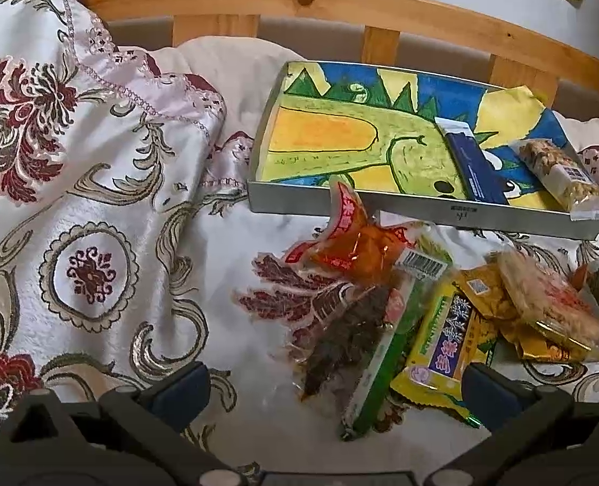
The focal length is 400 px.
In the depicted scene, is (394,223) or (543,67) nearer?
(394,223)

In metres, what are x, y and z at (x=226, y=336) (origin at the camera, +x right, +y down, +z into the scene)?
(-0.044, 0.055, 0.228)

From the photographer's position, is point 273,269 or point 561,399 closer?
point 561,399

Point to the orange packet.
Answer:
[361,242]

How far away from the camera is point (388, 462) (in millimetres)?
173

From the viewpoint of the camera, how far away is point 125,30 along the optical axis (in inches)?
18.41

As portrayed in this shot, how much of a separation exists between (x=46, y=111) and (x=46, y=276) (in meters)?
0.202

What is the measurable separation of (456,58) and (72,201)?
0.503 meters

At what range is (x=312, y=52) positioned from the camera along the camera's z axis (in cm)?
49.4

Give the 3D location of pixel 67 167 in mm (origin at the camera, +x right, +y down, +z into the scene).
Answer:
(-205, -69, 301)

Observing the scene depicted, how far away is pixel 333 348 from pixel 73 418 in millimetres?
162

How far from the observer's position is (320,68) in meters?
0.483

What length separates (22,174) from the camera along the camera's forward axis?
27.2 cm

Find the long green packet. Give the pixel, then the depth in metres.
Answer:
(387, 353), 0.213 metres

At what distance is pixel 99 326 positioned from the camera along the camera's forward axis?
0.684 ft

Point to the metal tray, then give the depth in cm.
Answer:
[387,207], 32.2 cm

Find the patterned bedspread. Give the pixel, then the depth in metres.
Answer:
[84, 231], 0.233 metres

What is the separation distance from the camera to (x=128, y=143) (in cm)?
31.0

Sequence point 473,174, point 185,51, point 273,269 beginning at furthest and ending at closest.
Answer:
point 185,51
point 473,174
point 273,269

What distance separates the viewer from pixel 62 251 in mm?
213

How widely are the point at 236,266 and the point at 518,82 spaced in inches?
19.31
